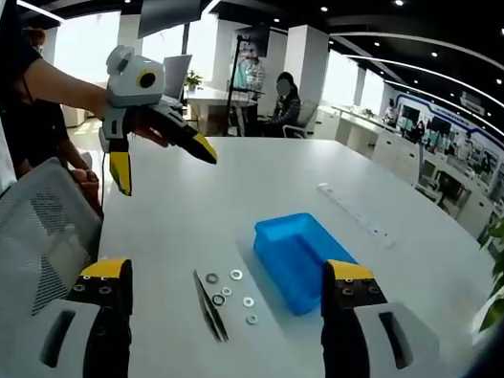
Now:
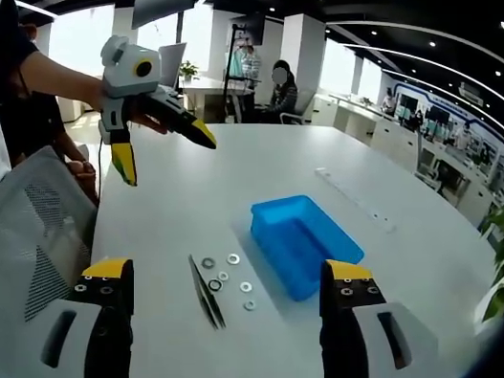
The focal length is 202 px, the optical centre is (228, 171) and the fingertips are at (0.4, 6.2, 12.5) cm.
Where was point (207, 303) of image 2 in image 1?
[211, 317]
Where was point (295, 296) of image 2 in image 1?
[295, 310]
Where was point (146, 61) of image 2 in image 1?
[150, 73]
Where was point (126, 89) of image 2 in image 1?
[130, 99]
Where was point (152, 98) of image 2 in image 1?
[155, 110]
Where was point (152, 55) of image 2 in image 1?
[156, 66]
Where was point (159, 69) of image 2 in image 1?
[162, 81]
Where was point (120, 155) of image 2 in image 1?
[117, 164]
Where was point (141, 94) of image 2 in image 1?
[143, 105]
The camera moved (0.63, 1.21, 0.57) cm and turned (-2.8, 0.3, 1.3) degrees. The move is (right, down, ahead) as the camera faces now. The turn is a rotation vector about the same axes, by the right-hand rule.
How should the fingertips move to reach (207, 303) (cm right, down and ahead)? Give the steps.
In image 1: (211, 317)
Lens distortion: too large to triangulate
Depth by eye ≈ 21.5 cm
Right of the camera ≈ -2.7 cm
Down from the camera ≈ 16.5 cm
Offset = (right, down, depth) − fingertips = (-2.7, 16.5, 21.5) − (0.4, 6.2, 12.5) = (-3.1, 10.3, 9.0) cm
If I closed now, would that point be between the fingertips? no
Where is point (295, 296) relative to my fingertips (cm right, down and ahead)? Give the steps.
In image 1: (295, 310)
Lens distortion: too large to triangulate
Depth by eye ≈ 22.2 cm
Right of the camera ≈ 8.8 cm
Down from the camera ≈ 16.5 cm
Offset = (right, down, depth) − fingertips = (8.8, 16.5, 22.2) − (0.4, 6.2, 12.5) = (8.4, 10.3, 9.7) cm
If I closed now, would that point be between the fingertips? no
